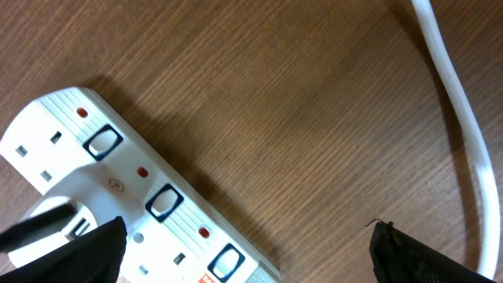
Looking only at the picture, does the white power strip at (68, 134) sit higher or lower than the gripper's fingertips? higher
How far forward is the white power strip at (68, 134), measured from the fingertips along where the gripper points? 7.2 cm
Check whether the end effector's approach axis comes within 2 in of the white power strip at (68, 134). no
